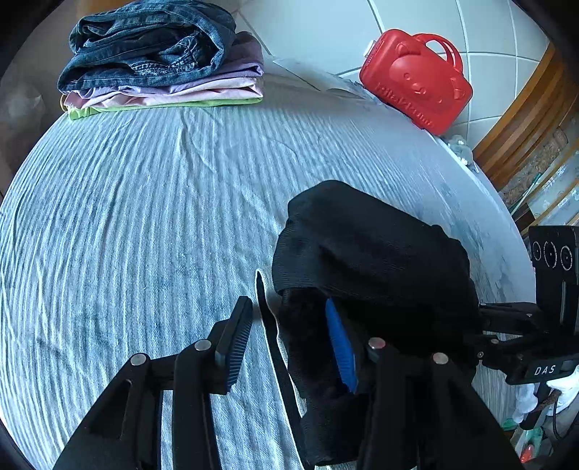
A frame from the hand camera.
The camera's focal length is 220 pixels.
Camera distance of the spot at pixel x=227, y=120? about 0.214 m
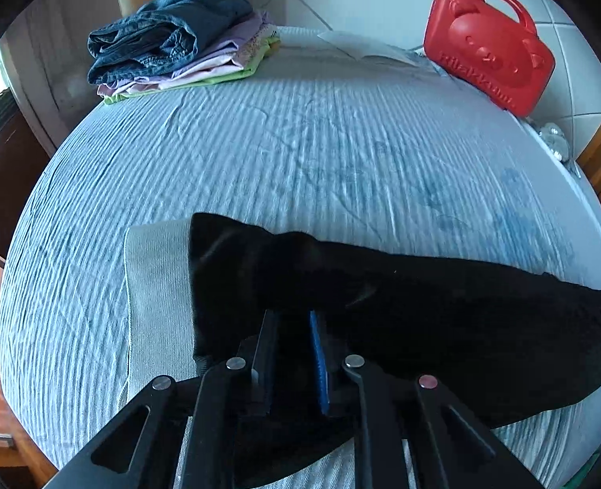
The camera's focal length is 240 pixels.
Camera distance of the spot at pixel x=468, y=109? about 0.292 m
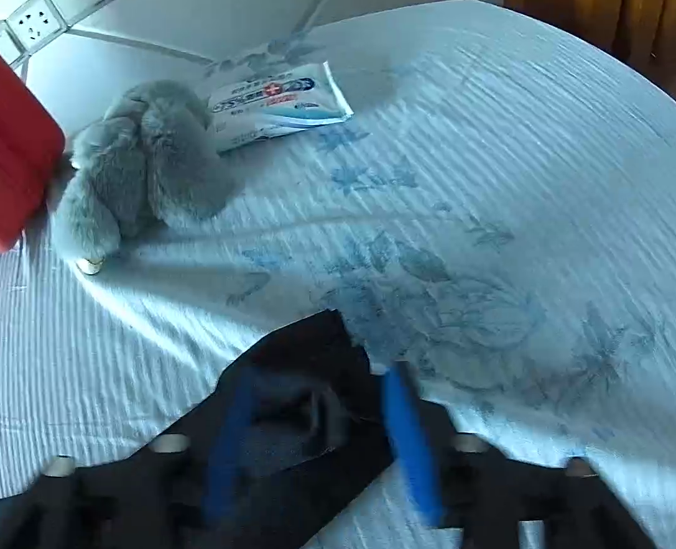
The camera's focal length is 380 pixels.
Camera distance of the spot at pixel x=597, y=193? about 0.201 m
